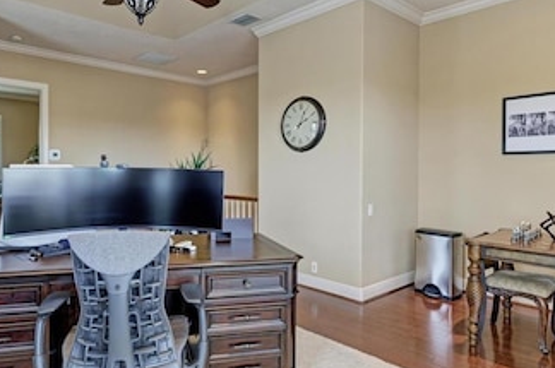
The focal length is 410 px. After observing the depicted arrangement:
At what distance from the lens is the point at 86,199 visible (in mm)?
2501

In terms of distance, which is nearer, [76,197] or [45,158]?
[76,197]

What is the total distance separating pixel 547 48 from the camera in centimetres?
432

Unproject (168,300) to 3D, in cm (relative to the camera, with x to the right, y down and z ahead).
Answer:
(-78, 81, 279)

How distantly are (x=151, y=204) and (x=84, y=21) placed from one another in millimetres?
3287

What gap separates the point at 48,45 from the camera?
5497 mm

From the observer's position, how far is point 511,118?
4.56 metres

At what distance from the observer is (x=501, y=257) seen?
3.45 metres

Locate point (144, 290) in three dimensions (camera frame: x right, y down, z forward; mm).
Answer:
(-586, 455, 1712)

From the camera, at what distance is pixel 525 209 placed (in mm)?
4520

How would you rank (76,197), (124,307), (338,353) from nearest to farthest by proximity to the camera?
(124,307)
(76,197)
(338,353)

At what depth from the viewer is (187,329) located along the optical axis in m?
2.35

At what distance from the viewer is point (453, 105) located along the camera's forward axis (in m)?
4.98

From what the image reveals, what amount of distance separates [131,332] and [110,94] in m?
5.80

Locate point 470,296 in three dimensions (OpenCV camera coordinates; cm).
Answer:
(151, 90, 350)

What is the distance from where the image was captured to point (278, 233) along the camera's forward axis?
205 inches

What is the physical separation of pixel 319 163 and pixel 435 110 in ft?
5.27

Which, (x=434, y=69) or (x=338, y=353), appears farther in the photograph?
(x=434, y=69)

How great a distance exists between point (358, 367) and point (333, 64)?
3.08 m

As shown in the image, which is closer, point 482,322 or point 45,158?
point 482,322

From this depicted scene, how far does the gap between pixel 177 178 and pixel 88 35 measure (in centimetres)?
365

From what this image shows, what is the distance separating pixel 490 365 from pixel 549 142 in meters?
2.39

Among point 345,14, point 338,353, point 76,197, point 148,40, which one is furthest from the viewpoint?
point 148,40
